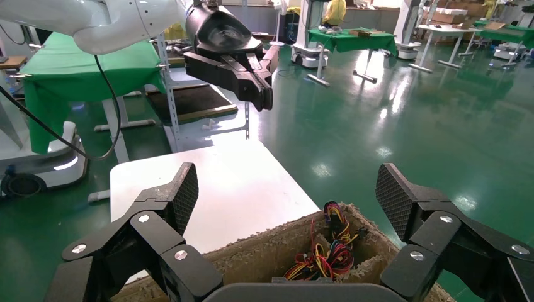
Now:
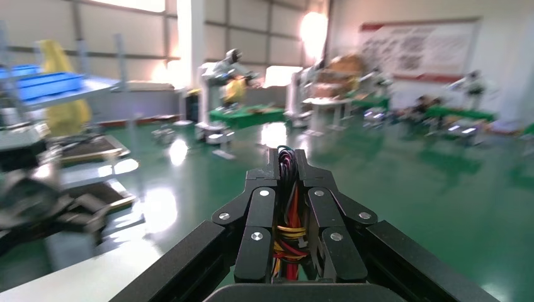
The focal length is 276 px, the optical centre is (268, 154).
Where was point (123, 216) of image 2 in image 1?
[225, 121]
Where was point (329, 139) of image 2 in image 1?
[438, 77]
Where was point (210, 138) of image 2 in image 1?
[305, 60]
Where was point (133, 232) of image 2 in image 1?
[235, 136]
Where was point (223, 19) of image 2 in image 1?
out of view
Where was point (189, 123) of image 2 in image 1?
[283, 44]
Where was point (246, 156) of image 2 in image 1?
[340, 84]
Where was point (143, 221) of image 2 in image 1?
[247, 127]
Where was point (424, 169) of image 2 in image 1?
out of view
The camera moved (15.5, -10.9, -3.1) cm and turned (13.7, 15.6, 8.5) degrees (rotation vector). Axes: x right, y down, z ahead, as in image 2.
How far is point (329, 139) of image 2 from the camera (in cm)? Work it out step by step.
In image 1: (438, 77)
Lens distortion: small
Without the rotation = (438, 77) rotated by (-13.7, -15.6, -8.5) degrees = (336, 134)
Disparity in x = 336 - 329 = 7 px, too small to triangulate
Depth: about 483.8 cm
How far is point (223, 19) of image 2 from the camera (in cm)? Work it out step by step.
In image 1: out of view, so can't triangulate
Depth: about 527.7 cm
